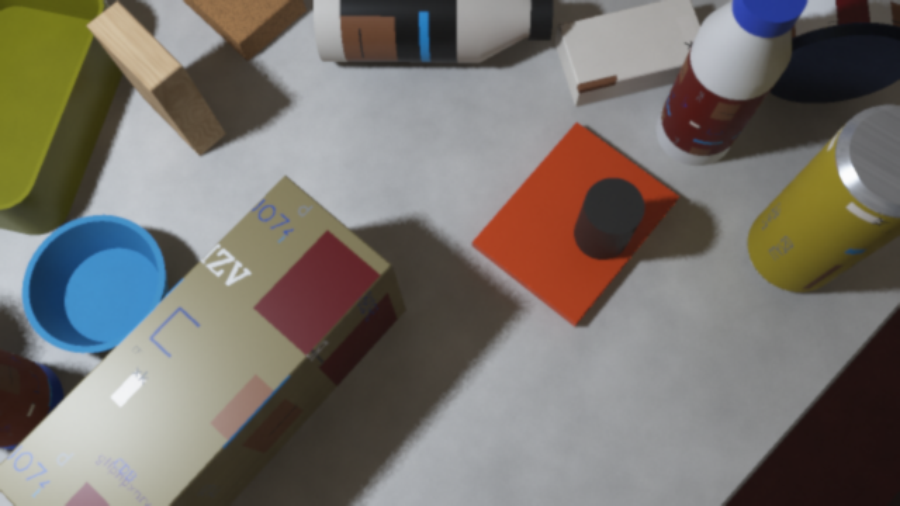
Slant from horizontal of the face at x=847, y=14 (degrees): 14
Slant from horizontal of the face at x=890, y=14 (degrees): 17
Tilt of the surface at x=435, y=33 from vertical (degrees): 35
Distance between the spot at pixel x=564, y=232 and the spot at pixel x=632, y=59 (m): 0.112
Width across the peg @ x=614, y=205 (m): 0.031
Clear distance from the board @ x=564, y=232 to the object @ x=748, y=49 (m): 0.021
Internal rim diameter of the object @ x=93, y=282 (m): 0.070
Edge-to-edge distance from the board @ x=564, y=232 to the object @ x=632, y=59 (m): 0.014
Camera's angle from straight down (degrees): 17
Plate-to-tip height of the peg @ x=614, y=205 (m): 0.046
